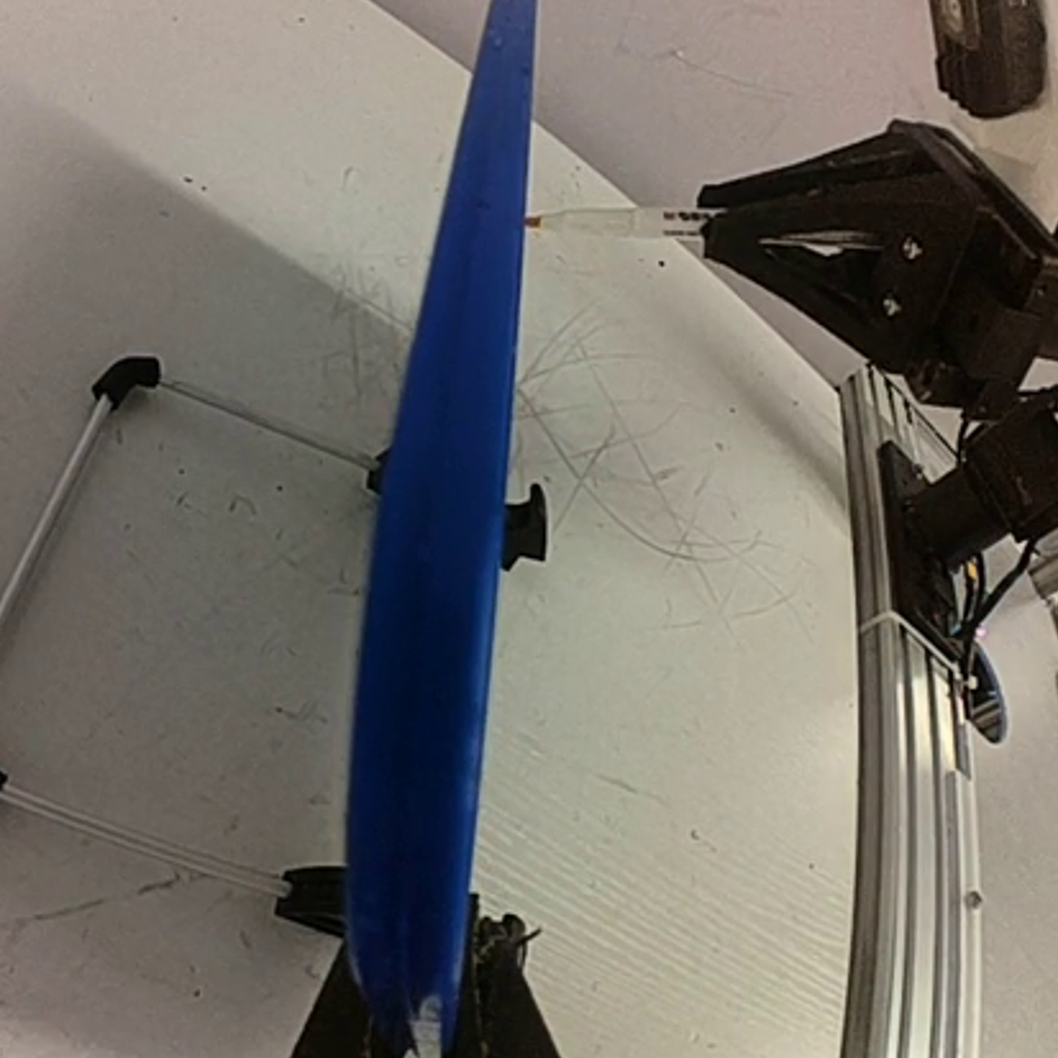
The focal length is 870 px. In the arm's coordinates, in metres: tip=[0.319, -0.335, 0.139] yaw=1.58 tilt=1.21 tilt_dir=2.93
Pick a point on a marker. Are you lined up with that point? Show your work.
Marker: at (616, 224)
Spot straight below the gripper: (147, 1026)
Gap right in the picture: about 0.068 m
Gap up in the picture: about 0.219 m
Picture right, in the arm's axes = (cos(yaw), sin(yaw)) = (cos(1.58), sin(1.58)) = (-0.009, 1.000)
Picture up, in the arm's axes = (-sin(yaw), cos(yaw)) = (-1.000, -0.009)
Move = gap right * picture right + gap up * picture up = 0.068 * (-0.009, 1.000) + 0.219 * (-1.000, -0.009) = (-0.220, 0.066) m
Target = tip + move = (0.319, -0.335) + (-0.220, 0.066) = (0.099, -0.269) m
Length of the move = sqrt((-0.220)^2 + 0.066^2) = 0.230 m
Lined up (within 0.02 m)? 0.230 >= 0.02, so no
